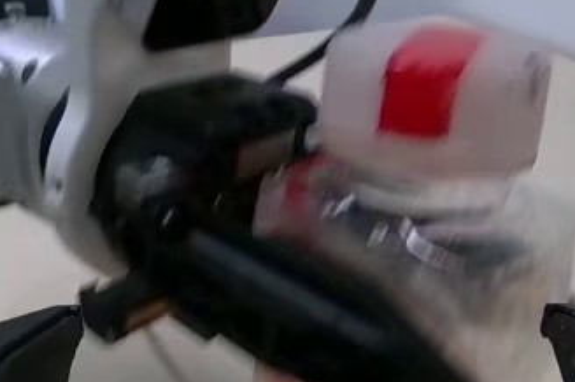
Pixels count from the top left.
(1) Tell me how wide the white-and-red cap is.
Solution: Best guess: 28 millimetres.
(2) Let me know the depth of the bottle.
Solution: Roughly 126 millimetres from the viewpoint.
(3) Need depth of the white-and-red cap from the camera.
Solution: 116 millimetres from the camera.
